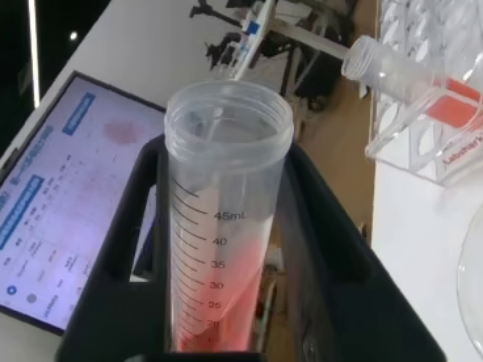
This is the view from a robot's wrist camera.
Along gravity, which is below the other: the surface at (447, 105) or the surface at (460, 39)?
The surface at (460, 39).
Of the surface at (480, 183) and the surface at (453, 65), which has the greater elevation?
The surface at (453, 65).
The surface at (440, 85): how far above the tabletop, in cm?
Roughly 6.3 cm.
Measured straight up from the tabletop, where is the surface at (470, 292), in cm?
Roughly 0.0 cm.
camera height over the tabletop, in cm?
Roughly 22.0 cm.
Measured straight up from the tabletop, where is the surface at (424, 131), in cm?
Roughly 1.9 cm.
